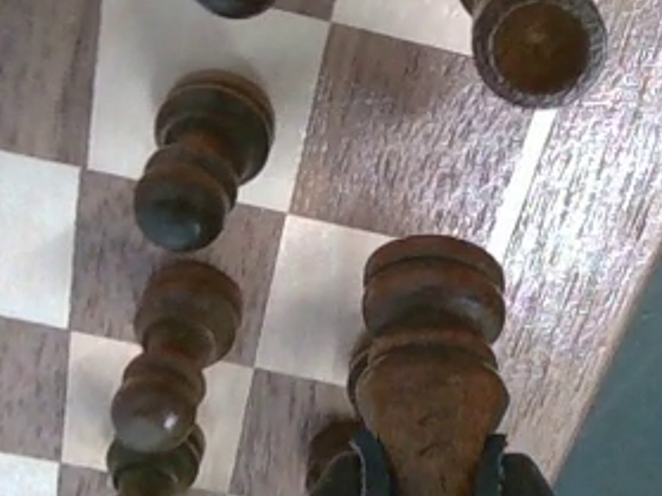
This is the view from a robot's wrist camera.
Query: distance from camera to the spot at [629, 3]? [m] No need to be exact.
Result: 0.11 m.
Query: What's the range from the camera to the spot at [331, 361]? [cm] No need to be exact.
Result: 15 cm.
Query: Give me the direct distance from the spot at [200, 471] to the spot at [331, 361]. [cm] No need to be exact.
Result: 4 cm.
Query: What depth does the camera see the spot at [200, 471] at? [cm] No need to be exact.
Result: 17 cm.
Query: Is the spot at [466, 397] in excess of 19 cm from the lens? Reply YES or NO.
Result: NO.
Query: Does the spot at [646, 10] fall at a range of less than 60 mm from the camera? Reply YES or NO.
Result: NO.
